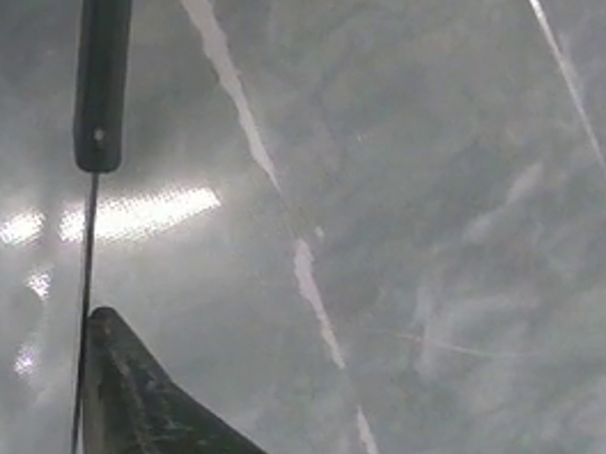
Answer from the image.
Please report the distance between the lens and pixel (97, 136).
I'd estimate 0.163m.
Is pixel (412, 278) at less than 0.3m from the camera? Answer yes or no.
Yes
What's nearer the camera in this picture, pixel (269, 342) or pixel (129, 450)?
Pixel (129, 450) is nearer the lens.
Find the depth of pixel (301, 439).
I'd estimate 0.207m.
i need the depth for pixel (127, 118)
The camera is 0.166m from pixel (127, 118).
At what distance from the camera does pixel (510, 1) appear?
Looks like 0.174m.
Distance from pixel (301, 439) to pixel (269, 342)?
Just about 0.025m.
